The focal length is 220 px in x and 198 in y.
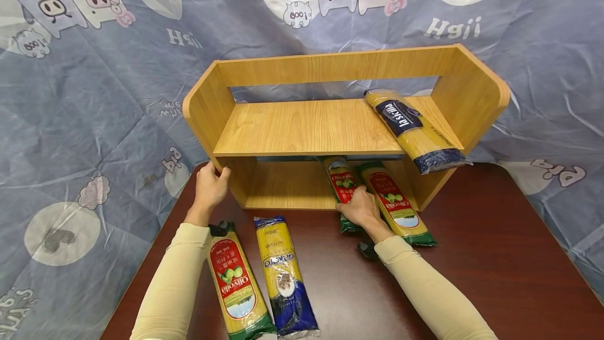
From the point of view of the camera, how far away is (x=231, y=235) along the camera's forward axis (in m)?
0.587

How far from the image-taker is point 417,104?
0.505m

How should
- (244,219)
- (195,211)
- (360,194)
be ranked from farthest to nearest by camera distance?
(244,219) > (360,194) > (195,211)

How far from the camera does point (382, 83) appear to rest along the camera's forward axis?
557 mm

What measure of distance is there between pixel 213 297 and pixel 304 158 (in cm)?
58.2

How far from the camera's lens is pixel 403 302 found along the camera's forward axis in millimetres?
470

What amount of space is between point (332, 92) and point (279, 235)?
417 millimetres

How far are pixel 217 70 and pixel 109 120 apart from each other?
310mm

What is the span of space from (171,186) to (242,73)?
1.629 ft

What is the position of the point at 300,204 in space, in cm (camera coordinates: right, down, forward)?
(1.4, 11.2, 64.8)

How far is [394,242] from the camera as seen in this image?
0.422 metres

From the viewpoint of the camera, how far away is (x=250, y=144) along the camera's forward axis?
0.467 meters

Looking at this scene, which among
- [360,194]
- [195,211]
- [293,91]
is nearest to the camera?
[195,211]

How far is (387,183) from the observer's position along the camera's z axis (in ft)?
2.089

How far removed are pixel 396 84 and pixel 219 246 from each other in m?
0.634

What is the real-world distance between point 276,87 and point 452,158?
0.430 metres

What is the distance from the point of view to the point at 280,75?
49.5cm

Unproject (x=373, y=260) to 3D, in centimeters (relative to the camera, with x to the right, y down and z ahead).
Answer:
(18.3, 23.6, 52.6)

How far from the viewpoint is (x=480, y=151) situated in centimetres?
66.9

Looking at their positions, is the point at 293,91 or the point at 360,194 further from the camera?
the point at 293,91

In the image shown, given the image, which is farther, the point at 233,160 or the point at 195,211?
the point at 233,160

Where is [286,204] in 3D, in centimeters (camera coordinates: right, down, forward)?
(-2.7, 11.2, 65.3)

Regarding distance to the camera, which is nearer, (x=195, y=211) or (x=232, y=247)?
(x=195, y=211)
